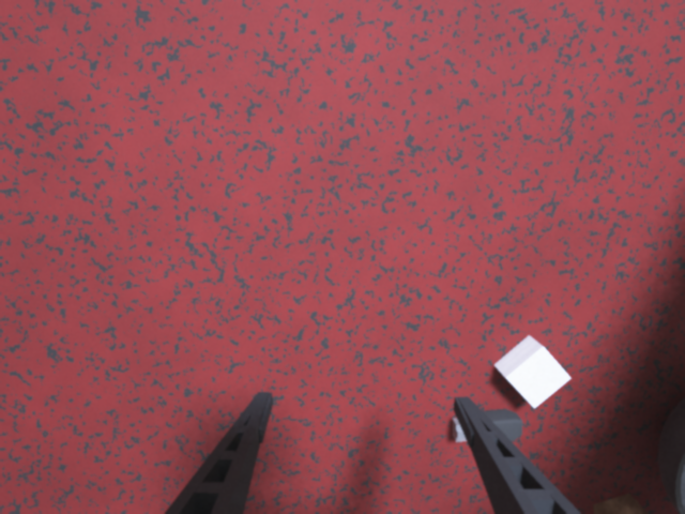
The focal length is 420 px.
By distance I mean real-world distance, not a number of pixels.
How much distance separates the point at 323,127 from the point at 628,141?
0.541ft

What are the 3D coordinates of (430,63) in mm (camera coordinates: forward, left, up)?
(208, -44, 96)

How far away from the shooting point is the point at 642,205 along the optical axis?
234 mm

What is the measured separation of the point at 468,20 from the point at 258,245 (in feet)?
0.51

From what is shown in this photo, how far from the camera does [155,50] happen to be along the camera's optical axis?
0.20 meters

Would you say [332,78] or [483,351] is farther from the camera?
[483,351]

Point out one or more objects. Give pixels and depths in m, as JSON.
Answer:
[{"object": "block", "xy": [532, 371], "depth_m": 0.235}, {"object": "plug", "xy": [501, 419], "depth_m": 0.247}]

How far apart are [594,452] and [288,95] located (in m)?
0.29

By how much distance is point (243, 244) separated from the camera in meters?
0.22

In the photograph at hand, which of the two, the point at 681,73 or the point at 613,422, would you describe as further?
the point at 613,422

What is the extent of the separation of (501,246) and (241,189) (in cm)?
14.5

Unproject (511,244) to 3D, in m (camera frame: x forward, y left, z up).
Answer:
(0.234, -0.094, 0.007)

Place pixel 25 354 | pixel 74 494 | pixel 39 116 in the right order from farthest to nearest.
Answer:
1. pixel 74 494
2. pixel 25 354
3. pixel 39 116

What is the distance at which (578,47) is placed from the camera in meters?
0.21

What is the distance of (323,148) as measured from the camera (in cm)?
21.4

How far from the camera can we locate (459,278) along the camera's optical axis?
236 millimetres

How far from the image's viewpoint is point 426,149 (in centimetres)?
21.8

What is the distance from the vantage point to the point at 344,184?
219mm
